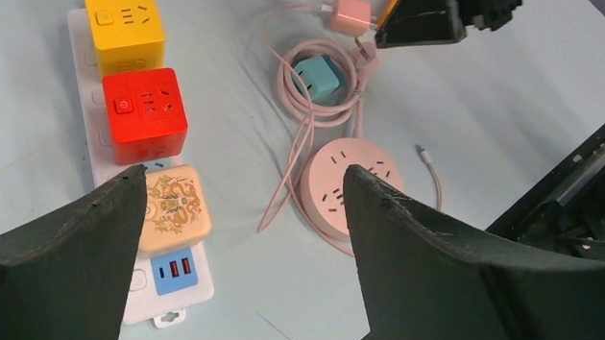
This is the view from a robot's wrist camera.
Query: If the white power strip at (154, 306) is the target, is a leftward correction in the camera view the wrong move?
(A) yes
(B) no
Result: B
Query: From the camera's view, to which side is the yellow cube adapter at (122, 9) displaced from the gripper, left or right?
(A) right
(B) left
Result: B
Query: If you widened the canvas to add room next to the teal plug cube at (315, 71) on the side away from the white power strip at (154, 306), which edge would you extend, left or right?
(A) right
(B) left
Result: A
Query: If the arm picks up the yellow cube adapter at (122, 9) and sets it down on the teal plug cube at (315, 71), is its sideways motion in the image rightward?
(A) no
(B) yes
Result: B
